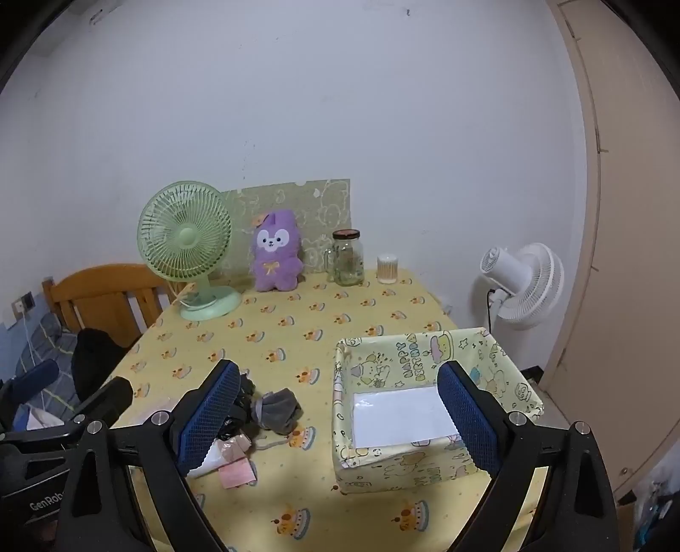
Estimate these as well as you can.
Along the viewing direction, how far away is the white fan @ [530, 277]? The camera is 63.2 centimetres from the white fan @ [530, 277].
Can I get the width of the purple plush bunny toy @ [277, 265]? 12.4 centimetres
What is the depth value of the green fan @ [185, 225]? It's about 44.6 centimetres away.
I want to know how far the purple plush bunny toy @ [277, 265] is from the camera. Approximately 66.7 centimetres.
